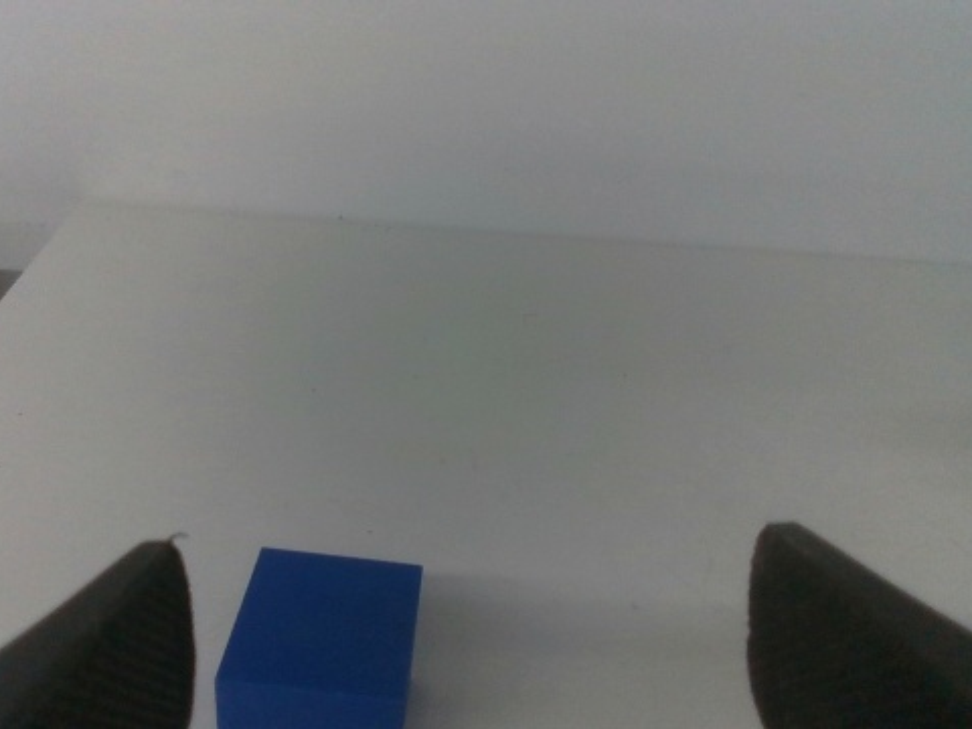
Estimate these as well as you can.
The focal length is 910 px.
Where does the blue cube at x=322, y=638 sit laterally compared with the fingertips? [millimetres] Count right as positive.

-37

Looking at the wrist camera feed, what's the up/down separation between the blue cube at x=322, y=638 and the gripper's pointing line? [millimetres] Count up as positive.

-96

Report the distance the blue cube at x=322, y=638 lies ahead of the fingertips along the gripper's heading. [millimetres]

112

